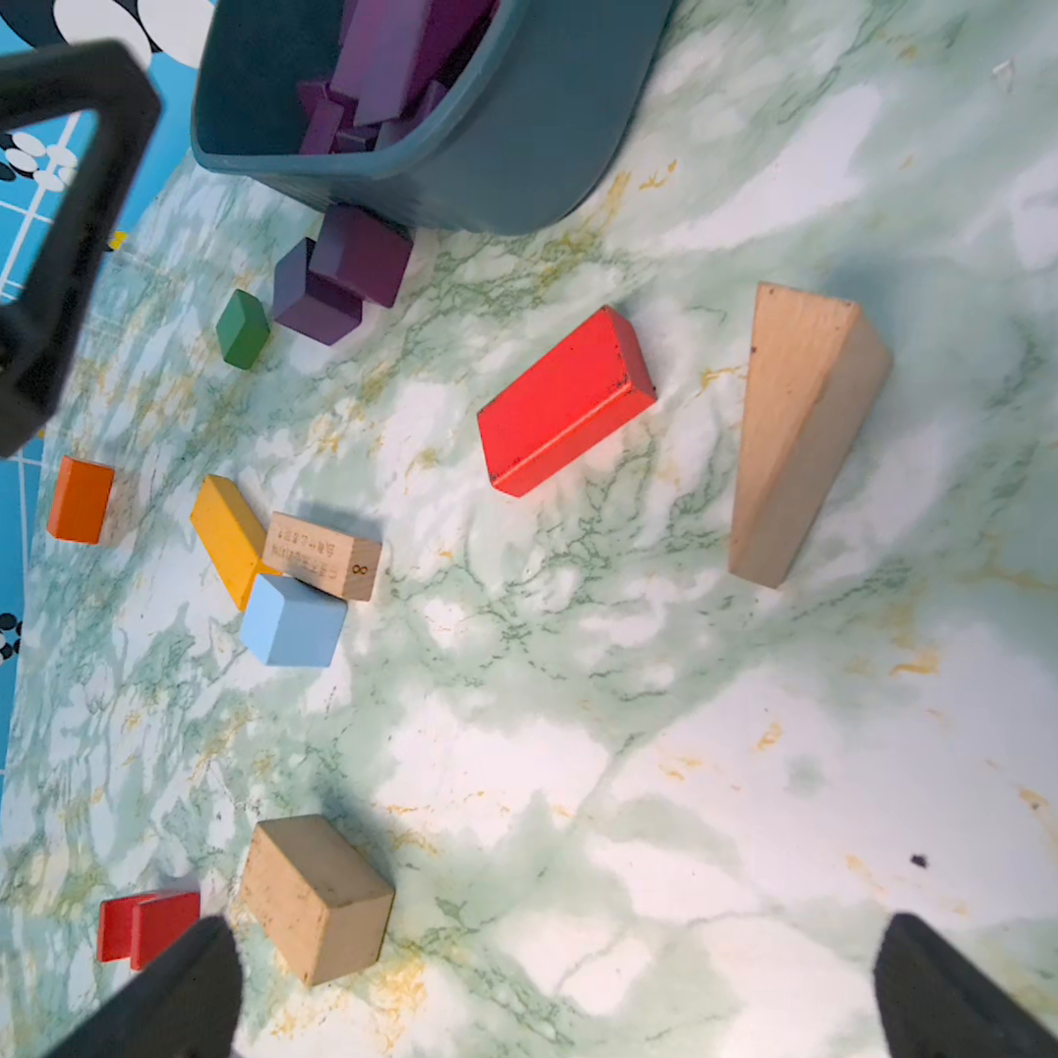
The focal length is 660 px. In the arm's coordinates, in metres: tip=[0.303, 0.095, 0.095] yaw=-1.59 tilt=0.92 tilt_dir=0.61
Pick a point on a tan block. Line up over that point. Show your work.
Tan block: at (316, 895)
Where the gripper would land: (764, 869)
Offset right in the image ≈ -0.149 m
Offset up in the image ≈ -0.021 m
Image right, in the arm's axes = (cos(yaw), sin(yaw)) = (cos(-1.59), sin(-1.59)) = (-0.019, -1.000)
Image up, in the arm's axes = (-sin(yaw), cos(yaw)) = (1.000, -0.019)
Move = offset right × image right + offset up × image up = -0.149 × (-0.019, -1.000) + (-0.021) × (1.000, -0.019) = (-0.018, 0.149) m
Target = tip + move = (0.303, 0.095) + (-0.018, 0.149) = (0.285, 0.244) m
Distance to move = √((-0.018)² + 0.149²) = 0.150 m
Already lined up (within 0.02 m)? 0.150 ≥ 0.02, so no
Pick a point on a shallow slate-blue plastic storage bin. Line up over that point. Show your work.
Shallow slate-blue plastic storage bin: at (505, 157)
Where the gripper would land: (764, 869)
Offset right in the image ≈ -0.049 m
Offset up in the image ≈ 0.190 m
Image right, in the arm's axes = (cos(yaw), sin(yaw)) = (cos(-1.59), sin(-1.59)) = (-0.019, -1.000)
Image up, in the arm's axes = (-sin(yaw), cos(yaw)) = (1.000, -0.019)
Move = offset right × image right + offset up × image up = -0.049 × (-0.019, -1.000) + 0.190 × (1.000, -0.019) = (0.191, 0.045) m
Target = tip + move = (0.303, 0.095) + (0.191, 0.045) = (0.494, 0.140) m
Distance to move = √(0.191² + 0.045²) = 0.196 m
Already lined up (within 0.02 m)? 0.196 ≥ 0.02, so no
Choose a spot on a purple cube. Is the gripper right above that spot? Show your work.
Purple cube: at (361, 252)
Where the gripper would land: (764, 869)
Offset right in the image ≈ -0.145 m
Offset up in the image ≈ 0.217 m
Image right, in the arm's axes = (cos(yaw), sin(yaw)) = (cos(-1.59), sin(-1.59)) = (-0.019, -1.000)
Image up, in the arm's axes = (-sin(yaw), cos(yaw)) = (1.000, -0.019)
Move = offset right × image right + offset up × image up = -0.145 × (-0.019, -1.000) + 0.217 × (1.000, -0.019) = (0.220, 0.141) m
Target = tip + move = (0.303, 0.095) + (0.220, 0.141) = (0.523, 0.236) m
Distance to move = √(0.220² + 0.141²) = 0.261 m
Lined up (within 0.02 m)? 0.261 ≥ 0.02, so no
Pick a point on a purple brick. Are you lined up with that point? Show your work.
Purple brick: at (316, 309)
Where the gripper would land: (764, 869)
Offset right in the image ≈ -0.183 m
Offset up in the image ≈ 0.210 m
Image right, in the arm's axes = (cos(yaw), sin(yaw)) = (cos(-1.59), sin(-1.59)) = (-0.019, -1.000)
Image up, in the arm's axes = (-sin(yaw), cos(yaw)) = (1.000, -0.019)
Move = offset right × image right + offset up × image up = -0.183 × (-0.019, -1.000) + 0.210 × (1.000, -0.019) = (0.213, 0.179) m
Target = tip + move = (0.303, 0.095) + (0.213, 0.179) = (0.516, 0.274) m
Distance to move = √(0.213² + 0.179²) = 0.278 m
Lined up (within 0.02 m)? 0.278 ≥ 0.02, so no
